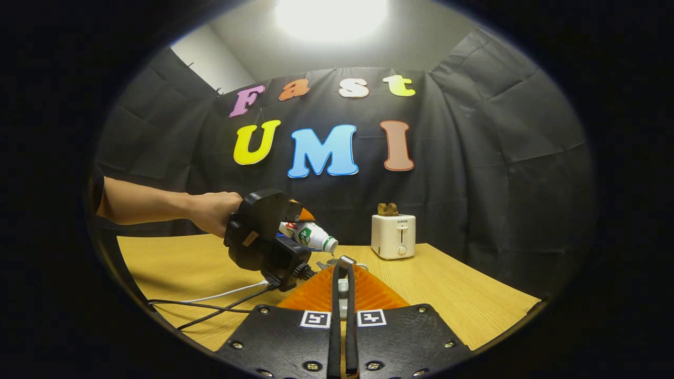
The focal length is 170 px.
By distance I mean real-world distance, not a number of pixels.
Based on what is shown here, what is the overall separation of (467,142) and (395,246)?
657 mm

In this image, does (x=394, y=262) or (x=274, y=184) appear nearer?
(x=394, y=262)

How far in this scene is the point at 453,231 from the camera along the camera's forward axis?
611 millimetres

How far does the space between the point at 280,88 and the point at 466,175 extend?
1372mm

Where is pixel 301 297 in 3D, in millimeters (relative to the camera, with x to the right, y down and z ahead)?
(-21, 69, 80)

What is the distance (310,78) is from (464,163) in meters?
1.236

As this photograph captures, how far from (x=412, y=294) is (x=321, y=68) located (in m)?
1.681

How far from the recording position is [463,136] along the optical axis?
0.614 meters

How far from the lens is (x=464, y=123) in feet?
1.972

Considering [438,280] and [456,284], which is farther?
[438,280]

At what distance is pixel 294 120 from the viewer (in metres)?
0.876

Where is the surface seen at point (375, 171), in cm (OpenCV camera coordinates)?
(18.0, -12.2, 77.3)

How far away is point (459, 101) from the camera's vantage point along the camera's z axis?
0.610 m

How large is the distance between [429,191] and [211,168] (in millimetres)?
1261

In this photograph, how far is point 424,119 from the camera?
763mm

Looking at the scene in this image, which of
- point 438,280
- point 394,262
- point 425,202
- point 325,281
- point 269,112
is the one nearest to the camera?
point 325,281

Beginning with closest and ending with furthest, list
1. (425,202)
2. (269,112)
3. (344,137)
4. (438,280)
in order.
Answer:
1. (438,280)
2. (425,202)
3. (344,137)
4. (269,112)

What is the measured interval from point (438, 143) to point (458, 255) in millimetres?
628

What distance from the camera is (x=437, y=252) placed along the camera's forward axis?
19.81 inches

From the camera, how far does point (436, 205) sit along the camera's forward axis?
27.35 inches

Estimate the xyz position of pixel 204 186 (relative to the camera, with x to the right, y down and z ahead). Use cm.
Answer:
(-84.6, -5.7, 80.2)

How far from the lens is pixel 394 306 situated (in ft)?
0.221
